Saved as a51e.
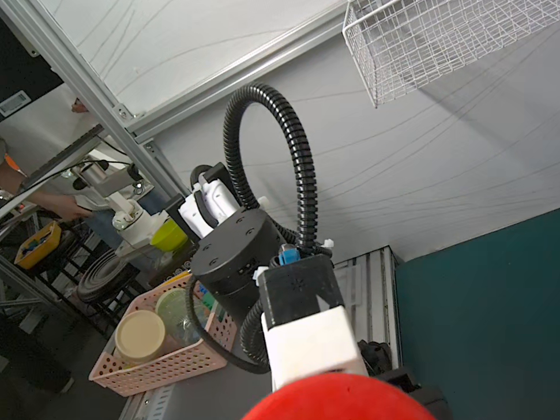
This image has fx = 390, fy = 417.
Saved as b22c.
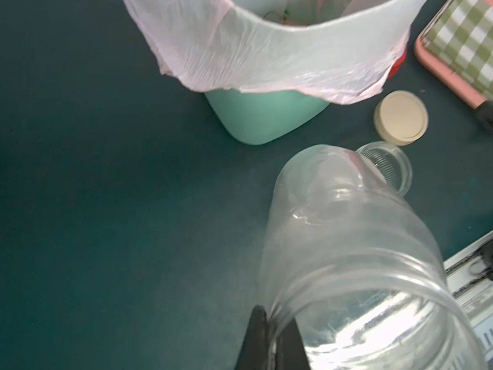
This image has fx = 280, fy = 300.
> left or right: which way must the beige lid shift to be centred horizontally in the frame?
left
